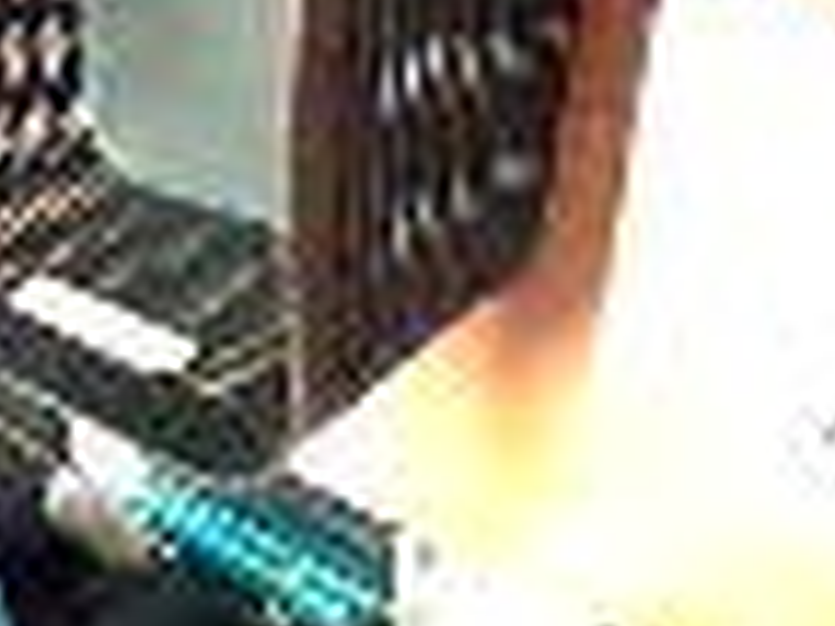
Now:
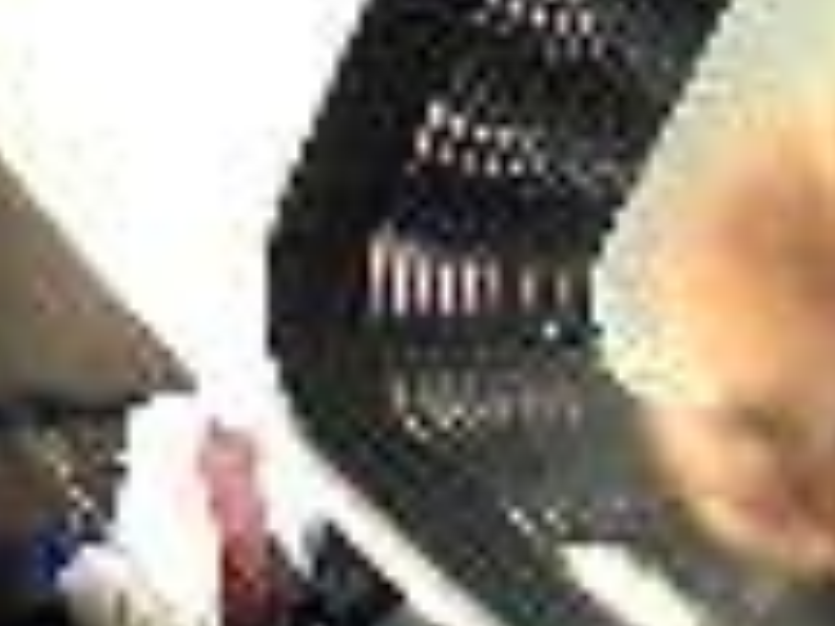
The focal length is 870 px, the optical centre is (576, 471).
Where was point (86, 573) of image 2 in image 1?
[59, 496]
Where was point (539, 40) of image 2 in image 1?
out of view
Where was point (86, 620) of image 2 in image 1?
[77, 530]
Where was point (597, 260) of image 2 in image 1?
[83, 98]
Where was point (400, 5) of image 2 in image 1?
out of view
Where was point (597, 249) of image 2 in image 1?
[76, 92]
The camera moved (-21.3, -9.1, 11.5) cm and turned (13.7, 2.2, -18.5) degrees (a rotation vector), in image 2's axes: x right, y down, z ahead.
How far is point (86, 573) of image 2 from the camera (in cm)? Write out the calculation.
Same point in image 1: (59, 496)
Lens distortion: too large to triangulate
Depth by eye ≈ 116.9 cm
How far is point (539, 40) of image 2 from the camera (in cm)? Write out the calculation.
Same point in image 1: out of view, so can't triangulate
Depth by eye ≈ 21.9 cm
